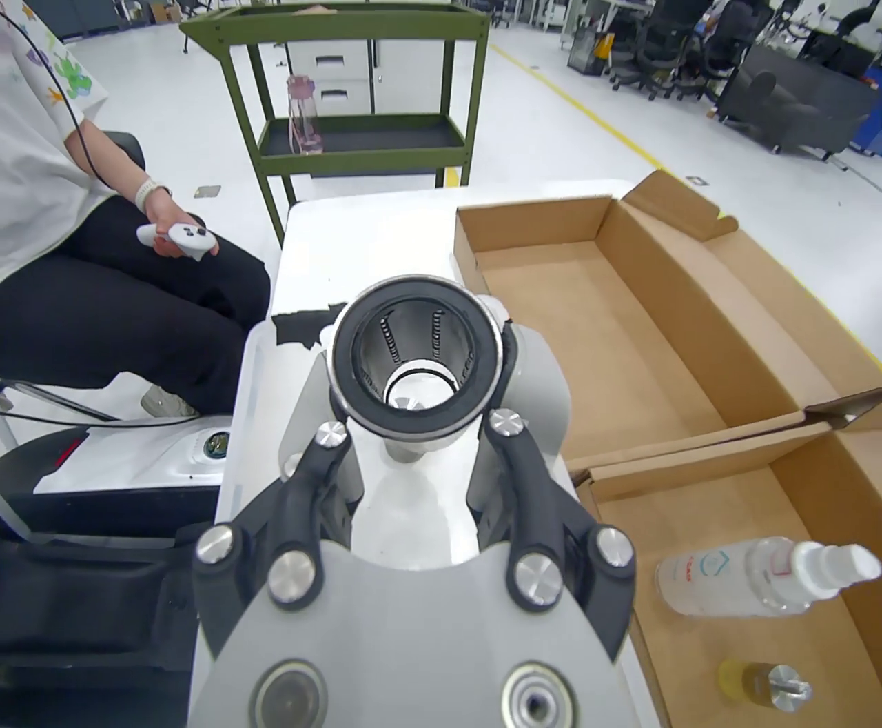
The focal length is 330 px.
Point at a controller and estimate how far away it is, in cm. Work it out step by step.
Position in the image: (191, 238)
Edge pixels: (140, 226), (213, 247)
Size in the image = sqrt((213 - 140)**2 + (247 - 226)**2) = 76 px
Real size ~ 12.2 cm
Depth = focal length * real size / size in the image = 330 * 12.2 / 76 = 53.0 cm
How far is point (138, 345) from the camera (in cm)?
47.7
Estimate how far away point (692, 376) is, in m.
0.321
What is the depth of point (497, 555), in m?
0.061
